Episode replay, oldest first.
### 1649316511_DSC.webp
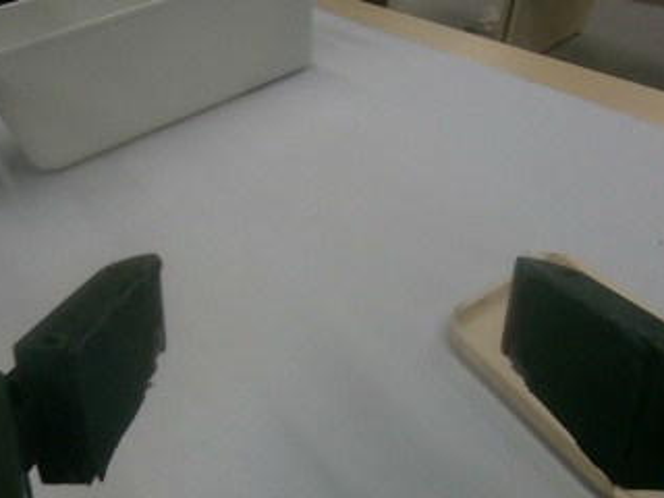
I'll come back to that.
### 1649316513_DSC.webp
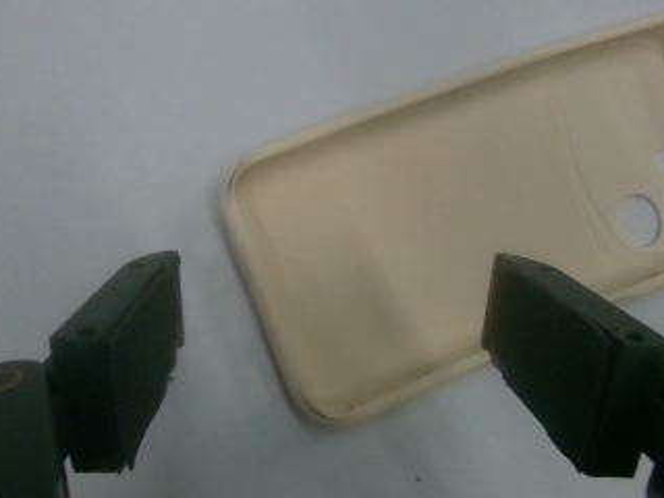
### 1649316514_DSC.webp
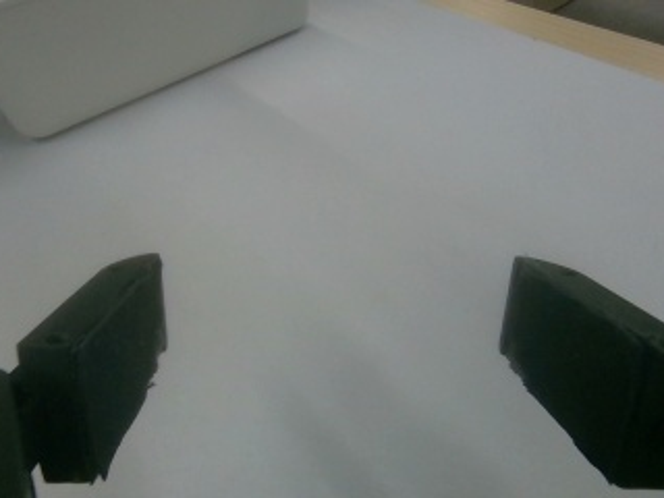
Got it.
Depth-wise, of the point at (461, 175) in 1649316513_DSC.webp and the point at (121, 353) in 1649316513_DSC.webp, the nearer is the point at (121, 353) in 1649316513_DSC.webp.
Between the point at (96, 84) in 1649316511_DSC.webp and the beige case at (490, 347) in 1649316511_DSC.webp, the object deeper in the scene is the point at (96, 84) in 1649316511_DSC.webp.
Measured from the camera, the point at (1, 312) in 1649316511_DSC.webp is 23.6 cm away.
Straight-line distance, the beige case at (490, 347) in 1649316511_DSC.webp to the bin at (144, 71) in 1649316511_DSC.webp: 29.5 cm.
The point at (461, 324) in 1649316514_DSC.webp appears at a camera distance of 21.0 cm.
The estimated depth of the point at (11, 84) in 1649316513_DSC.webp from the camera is 12.5 cm.
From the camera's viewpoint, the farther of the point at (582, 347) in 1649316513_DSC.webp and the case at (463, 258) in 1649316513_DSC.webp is the case at (463, 258) in 1649316513_DSC.webp.
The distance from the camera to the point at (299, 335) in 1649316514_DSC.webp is 20.8 cm.
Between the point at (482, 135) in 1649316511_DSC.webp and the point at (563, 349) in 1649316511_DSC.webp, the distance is 28.4 cm.
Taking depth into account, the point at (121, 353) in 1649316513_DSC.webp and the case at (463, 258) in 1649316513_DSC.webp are 11.1 cm apart.
